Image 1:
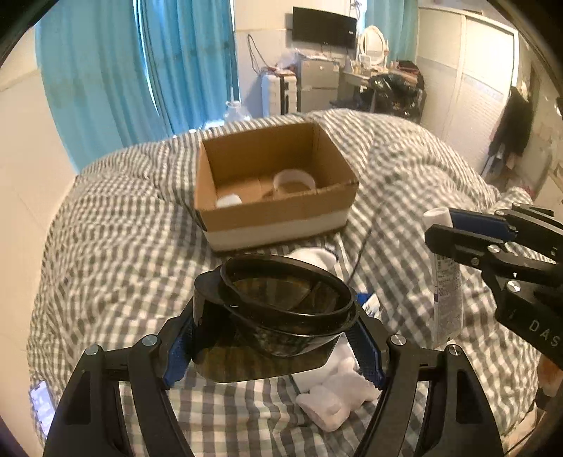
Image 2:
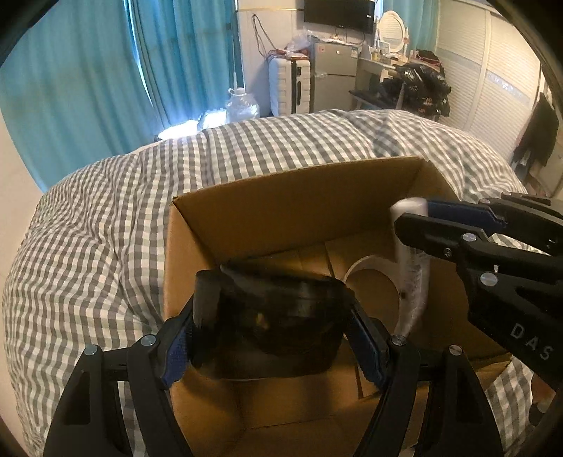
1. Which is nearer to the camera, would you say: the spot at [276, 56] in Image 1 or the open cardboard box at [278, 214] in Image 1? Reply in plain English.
Between the open cardboard box at [278, 214] in Image 1 and the spot at [276, 56] in Image 1, the nearer to the camera turns out to be the open cardboard box at [278, 214] in Image 1.
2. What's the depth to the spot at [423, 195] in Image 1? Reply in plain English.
The spot at [423, 195] in Image 1 lies at roughly 0.271 m from the camera.
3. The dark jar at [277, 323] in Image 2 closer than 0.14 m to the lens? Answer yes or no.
Yes
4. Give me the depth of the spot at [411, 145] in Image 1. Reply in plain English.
The spot at [411, 145] in Image 1 sits 0.371 m from the camera.
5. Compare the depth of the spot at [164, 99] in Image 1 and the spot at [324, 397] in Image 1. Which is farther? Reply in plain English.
Seen from the camera, of the spot at [164, 99] in Image 1 and the spot at [324, 397] in Image 1 the further one is the spot at [164, 99] in Image 1.
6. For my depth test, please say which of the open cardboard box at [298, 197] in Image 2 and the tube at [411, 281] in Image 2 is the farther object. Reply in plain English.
Of the pair the open cardboard box at [298, 197] in Image 2 and the tube at [411, 281] in Image 2, the one farther out is the open cardboard box.
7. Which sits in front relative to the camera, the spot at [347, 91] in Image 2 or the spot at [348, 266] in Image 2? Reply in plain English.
Comparing how far the spot at [347, 91] in Image 2 and the spot at [348, 266] in Image 2 are from the camera, the nearer is the spot at [348, 266] in Image 2.
